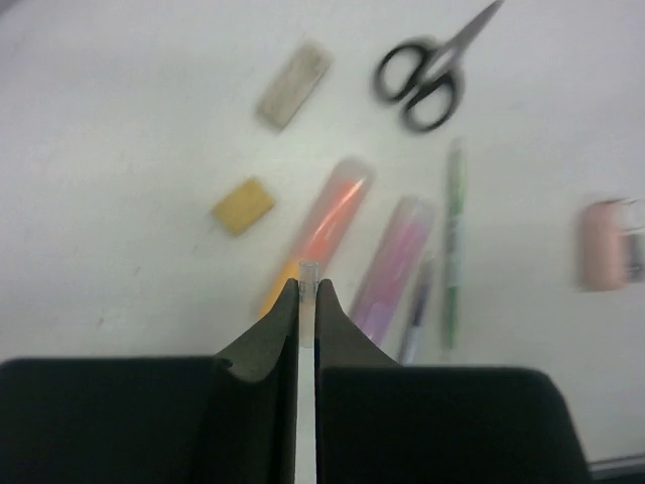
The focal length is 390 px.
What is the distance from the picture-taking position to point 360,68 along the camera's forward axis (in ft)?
0.846

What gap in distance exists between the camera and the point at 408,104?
0.869 ft

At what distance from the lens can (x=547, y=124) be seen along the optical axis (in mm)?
292

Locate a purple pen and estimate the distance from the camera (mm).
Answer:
(415, 313), 271 mm

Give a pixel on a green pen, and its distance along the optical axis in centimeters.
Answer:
(454, 242), 27.7 centimeters

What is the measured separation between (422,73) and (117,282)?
23.7 cm

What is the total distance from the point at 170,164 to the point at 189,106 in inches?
1.46

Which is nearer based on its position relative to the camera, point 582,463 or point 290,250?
point 582,463

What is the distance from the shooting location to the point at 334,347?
0.276ft

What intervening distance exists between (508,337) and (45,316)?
30.3cm

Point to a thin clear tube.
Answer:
[308, 274]

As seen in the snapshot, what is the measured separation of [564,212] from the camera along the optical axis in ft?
0.976

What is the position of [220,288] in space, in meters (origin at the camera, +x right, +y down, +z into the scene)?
(-0.067, 0.027, 0.242)

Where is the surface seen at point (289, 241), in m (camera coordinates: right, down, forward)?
(-0.025, -0.002, 0.251)

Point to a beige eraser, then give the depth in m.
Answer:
(242,206), 0.232 m

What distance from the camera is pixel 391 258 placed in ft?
0.873

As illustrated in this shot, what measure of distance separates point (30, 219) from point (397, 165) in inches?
8.76

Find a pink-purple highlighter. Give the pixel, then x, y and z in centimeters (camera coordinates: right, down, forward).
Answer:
(396, 264), at (4.6, 1.3, 26.7)

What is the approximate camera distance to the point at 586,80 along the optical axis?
0.299 metres

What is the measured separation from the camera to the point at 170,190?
23.4 cm

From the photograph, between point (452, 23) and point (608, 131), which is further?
point (608, 131)

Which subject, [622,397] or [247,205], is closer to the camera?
[247,205]

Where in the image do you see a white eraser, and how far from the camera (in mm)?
(294, 85), 244 mm
